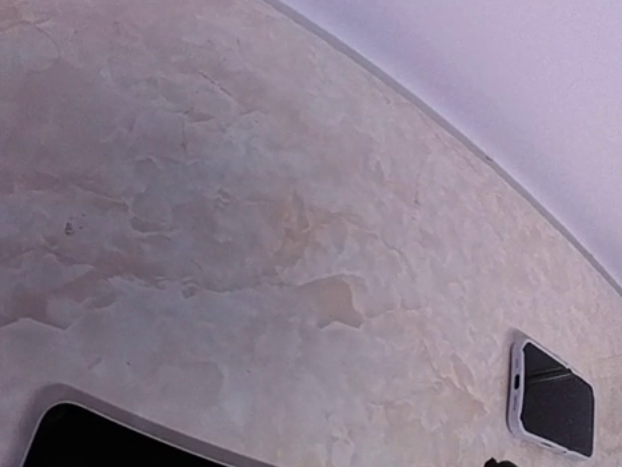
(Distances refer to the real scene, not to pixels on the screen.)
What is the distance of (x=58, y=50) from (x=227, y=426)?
0.199m

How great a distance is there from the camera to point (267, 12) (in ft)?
1.003

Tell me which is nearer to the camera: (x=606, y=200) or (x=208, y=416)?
(x=208, y=416)

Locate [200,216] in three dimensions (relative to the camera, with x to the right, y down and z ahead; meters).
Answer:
(-0.051, -0.008, 0.217)

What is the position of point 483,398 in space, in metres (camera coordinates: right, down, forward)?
(0.120, 0.110, 0.294)

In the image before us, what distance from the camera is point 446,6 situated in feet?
1.046

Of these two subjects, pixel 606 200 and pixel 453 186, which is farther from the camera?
pixel 606 200

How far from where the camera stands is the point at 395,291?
27.7 centimetres

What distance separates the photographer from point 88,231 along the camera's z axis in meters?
0.183

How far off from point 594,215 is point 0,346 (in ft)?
1.871

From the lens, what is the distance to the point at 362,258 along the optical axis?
10.65 inches

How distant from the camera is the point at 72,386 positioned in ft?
0.513

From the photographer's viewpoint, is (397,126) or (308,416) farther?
(397,126)

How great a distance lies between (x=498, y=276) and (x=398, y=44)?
20.1 cm

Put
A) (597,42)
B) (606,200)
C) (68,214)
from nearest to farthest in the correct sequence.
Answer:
(68,214), (597,42), (606,200)

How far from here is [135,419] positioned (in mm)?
166

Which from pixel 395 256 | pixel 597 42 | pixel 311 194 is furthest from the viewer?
pixel 597 42

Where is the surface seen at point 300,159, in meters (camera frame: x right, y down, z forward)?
(-0.006, -0.043, 0.270)

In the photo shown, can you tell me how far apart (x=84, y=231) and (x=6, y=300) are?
4.5cm

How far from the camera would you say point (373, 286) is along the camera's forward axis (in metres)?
0.267

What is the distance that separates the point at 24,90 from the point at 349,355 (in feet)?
0.683

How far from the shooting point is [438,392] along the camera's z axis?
270 mm

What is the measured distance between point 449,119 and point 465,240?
0.422 ft
